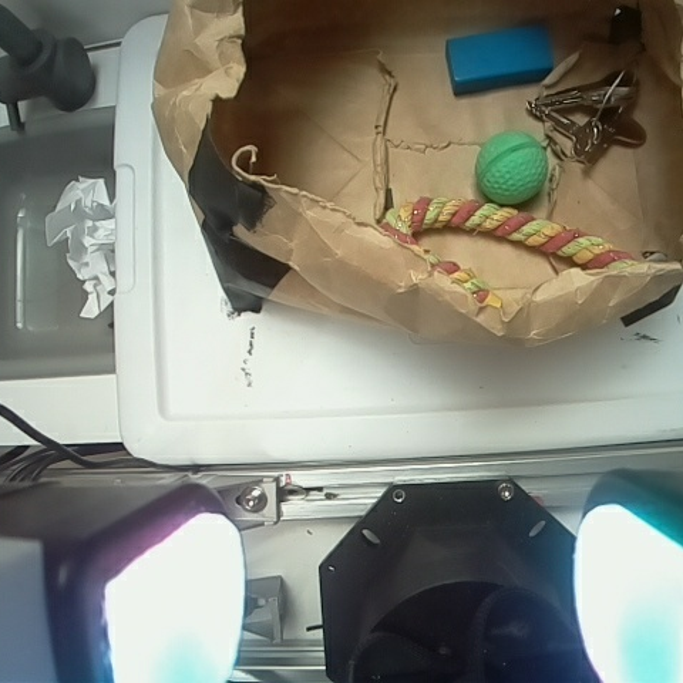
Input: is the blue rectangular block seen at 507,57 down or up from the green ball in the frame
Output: Up
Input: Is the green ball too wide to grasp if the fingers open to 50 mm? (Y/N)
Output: N
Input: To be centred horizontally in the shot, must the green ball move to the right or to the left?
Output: Left
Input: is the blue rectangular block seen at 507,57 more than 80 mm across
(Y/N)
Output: N
